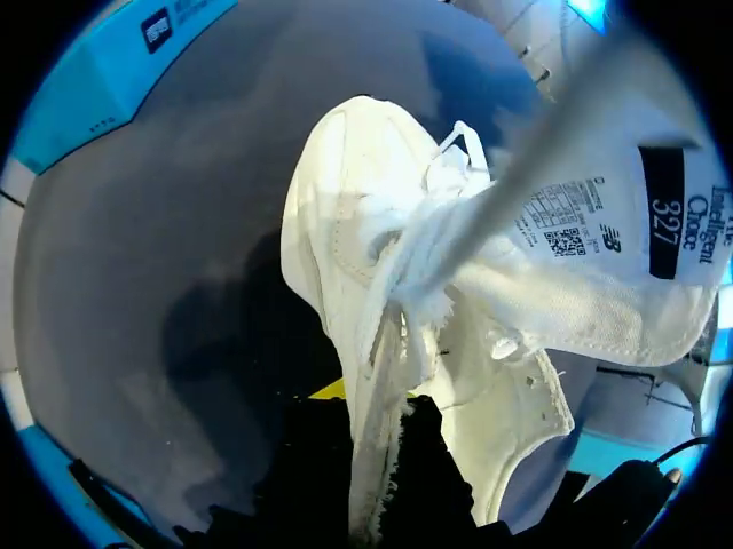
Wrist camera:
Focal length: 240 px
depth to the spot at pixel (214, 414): 12 centimetres
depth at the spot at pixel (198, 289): 13 centimetres
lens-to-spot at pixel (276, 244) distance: 15 centimetres
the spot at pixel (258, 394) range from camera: 13 centimetres
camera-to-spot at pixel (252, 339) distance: 14 centimetres
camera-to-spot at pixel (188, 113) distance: 14 centimetres
